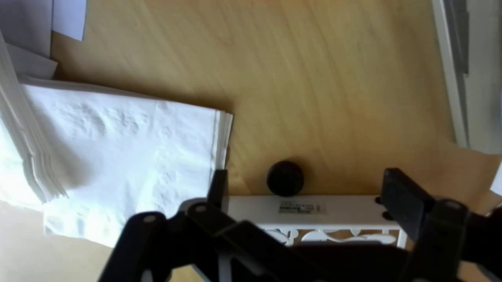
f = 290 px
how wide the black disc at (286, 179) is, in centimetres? Approximately 3.1 centimetres.
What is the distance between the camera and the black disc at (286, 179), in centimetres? Approximately 23.5 centimetres.
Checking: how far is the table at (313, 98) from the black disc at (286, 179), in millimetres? Approximately 69 millimetres.
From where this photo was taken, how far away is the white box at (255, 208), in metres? Approximately 0.241 metres.
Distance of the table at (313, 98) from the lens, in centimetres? Approximately 21.1 centimetres.
